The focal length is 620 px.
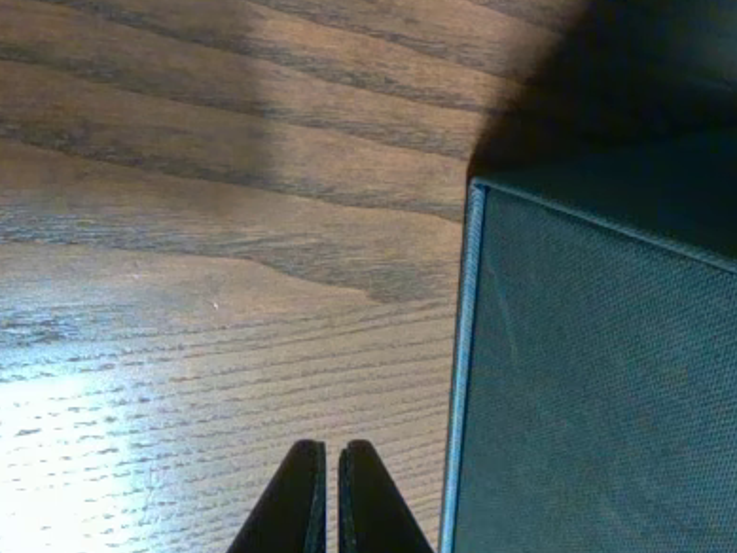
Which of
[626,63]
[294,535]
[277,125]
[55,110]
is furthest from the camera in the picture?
[626,63]

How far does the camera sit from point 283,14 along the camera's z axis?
0.362 feet

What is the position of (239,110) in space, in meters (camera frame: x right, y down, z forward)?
(-0.024, -0.031, 0.113)

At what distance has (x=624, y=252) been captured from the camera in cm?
11.5

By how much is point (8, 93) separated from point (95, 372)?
5.4cm

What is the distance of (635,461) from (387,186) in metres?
0.07

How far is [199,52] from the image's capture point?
0.344 ft

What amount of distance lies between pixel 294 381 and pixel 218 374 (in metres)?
0.02

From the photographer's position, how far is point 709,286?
0.10 m

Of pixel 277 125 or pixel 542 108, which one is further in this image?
pixel 542 108

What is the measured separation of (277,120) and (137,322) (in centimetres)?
4.8

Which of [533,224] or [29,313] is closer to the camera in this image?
[29,313]

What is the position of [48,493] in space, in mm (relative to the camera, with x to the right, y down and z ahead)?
(-65, 44, 122)

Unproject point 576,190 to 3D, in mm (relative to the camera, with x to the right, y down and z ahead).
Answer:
(44, -19, 134)

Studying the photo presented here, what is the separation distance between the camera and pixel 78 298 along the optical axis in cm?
11.0

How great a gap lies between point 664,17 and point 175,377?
15.4 cm

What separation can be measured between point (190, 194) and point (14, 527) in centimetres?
7.6

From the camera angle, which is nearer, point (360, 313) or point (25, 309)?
point (25, 309)

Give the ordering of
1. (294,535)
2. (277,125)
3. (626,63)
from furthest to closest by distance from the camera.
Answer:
(626,63), (277,125), (294,535)

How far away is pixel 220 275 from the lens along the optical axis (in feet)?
0.41

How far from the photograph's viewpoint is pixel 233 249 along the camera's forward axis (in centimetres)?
12.3

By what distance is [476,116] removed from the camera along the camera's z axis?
14.4 centimetres

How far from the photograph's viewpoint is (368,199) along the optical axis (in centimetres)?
13.6
